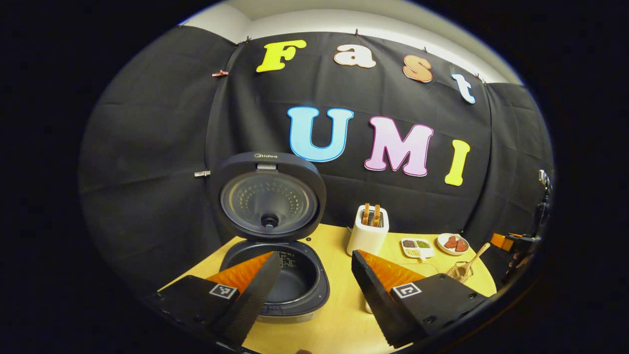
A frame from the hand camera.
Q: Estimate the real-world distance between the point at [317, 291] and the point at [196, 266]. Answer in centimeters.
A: 43.2 centimeters
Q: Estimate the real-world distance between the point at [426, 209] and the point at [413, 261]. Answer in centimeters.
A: 42.6 centimeters
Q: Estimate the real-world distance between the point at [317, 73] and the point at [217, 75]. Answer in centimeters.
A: 64.5 centimeters
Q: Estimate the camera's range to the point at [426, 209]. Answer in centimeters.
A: 74.1 centimeters
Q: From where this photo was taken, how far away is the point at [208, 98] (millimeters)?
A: 699 millimeters
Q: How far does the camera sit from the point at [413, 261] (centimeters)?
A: 45.1 centimeters
